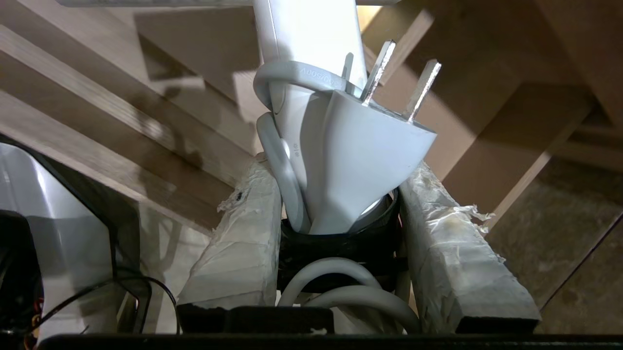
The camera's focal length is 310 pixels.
(1) When you look at this photo, can you tell me which of the two, the point at [597, 279] or the point at [92, 55], is positioned farther away from the camera that took it?
Solution: point at [597, 279]
(2) Need depth of the point at [153, 97] from the camera. Answer in m.
Solution: 0.38
(3) Is the point at [228, 144] less than 0.25 metres out from the lens?
Solution: No
(4) Of the two, the point at [441, 118] and the point at [218, 83], which one is farther back?
Solution: point at [441, 118]
(5) Can you estimate how far the point at [228, 144] is from the point at [218, 83]? Answer in m.
Solution: 0.08
(6) What's the distance from my viewpoint to the point at [193, 20]? Answer in m.
Solution: 0.37
(7) Tell me the distance between the point at [92, 55] and the point at [441, 118]. Answer in m.
Solution: 0.48
